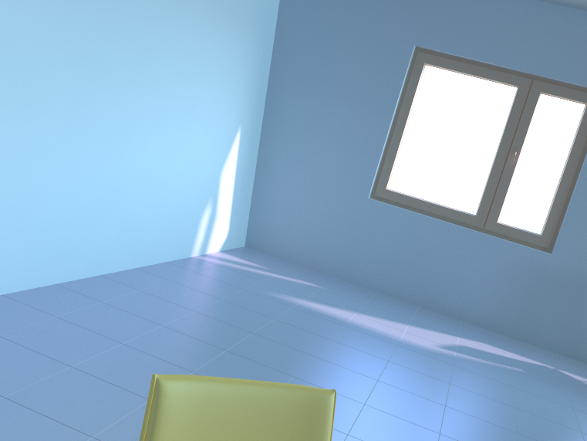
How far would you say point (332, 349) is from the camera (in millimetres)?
3790

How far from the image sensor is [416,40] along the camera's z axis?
5429 millimetres

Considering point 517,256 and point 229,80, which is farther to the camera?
point 517,256

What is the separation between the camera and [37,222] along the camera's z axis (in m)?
3.26

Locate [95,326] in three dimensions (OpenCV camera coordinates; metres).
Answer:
(-0.91, 0.49, 3.13)

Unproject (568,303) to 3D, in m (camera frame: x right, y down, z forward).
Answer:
(2.09, 0.63, 5.23)

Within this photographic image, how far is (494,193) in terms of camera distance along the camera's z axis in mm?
5406

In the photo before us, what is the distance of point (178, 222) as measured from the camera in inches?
182

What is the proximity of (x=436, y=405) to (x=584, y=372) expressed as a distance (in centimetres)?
207

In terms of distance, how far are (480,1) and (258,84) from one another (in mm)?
1837

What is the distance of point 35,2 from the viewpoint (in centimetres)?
284

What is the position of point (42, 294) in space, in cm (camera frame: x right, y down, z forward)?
(-123, 36, 334)

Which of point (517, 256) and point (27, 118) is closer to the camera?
point (27, 118)

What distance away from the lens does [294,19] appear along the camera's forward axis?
569cm

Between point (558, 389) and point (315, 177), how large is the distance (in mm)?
2491

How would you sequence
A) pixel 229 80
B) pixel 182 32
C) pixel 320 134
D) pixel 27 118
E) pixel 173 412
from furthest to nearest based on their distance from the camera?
pixel 320 134 → pixel 229 80 → pixel 182 32 → pixel 27 118 → pixel 173 412

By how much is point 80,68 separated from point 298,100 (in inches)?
107

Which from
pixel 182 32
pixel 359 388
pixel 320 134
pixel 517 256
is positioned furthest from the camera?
pixel 320 134

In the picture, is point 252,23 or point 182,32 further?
point 252,23

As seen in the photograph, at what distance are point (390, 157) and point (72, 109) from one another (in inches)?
117

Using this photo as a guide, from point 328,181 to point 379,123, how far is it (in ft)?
2.06

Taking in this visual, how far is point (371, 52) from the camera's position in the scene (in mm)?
5531

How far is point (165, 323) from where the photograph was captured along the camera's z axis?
344cm
